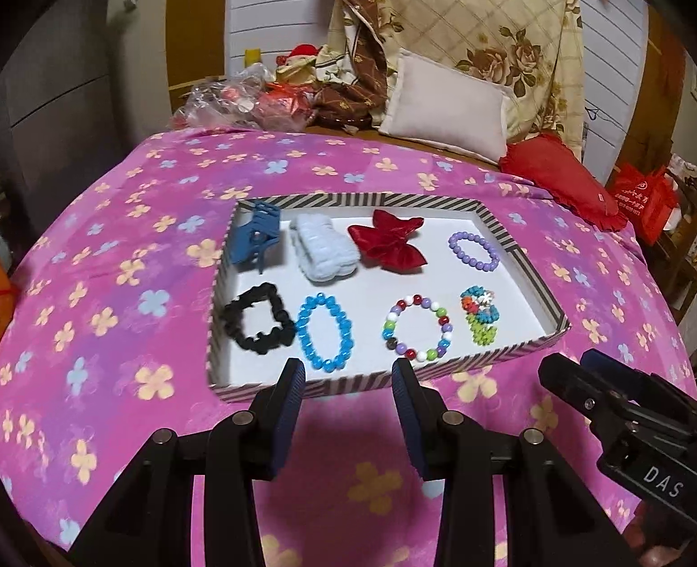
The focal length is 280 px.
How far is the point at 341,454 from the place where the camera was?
16.6cm

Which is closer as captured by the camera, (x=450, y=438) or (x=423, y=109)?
(x=450, y=438)

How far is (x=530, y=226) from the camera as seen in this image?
0.407m

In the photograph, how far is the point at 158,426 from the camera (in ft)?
0.518

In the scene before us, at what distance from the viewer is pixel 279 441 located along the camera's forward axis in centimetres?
7.1

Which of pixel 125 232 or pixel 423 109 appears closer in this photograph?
pixel 125 232

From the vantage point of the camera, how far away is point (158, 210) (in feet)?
1.145

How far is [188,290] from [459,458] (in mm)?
277

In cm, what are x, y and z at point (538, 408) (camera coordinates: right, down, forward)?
(17.5, 11.3, 19.2)

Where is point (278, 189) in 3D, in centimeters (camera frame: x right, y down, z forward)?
(-10.6, -14.4, 39.7)

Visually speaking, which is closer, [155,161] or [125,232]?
[125,232]

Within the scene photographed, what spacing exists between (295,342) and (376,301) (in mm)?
85

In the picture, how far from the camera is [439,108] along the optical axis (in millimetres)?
682

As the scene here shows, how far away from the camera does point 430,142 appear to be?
0.717 meters

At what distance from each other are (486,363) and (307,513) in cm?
18.5

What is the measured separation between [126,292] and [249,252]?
163 mm

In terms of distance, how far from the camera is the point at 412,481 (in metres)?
0.154

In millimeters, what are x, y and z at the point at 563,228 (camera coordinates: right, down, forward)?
(437, -117, 432)

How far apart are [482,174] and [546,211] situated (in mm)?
164

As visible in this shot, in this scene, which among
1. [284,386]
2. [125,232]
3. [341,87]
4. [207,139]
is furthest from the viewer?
[341,87]

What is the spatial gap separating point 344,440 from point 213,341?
11.7 centimetres

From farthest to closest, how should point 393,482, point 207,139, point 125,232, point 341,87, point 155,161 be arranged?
point 341,87, point 207,139, point 155,161, point 125,232, point 393,482

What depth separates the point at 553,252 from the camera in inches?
14.28
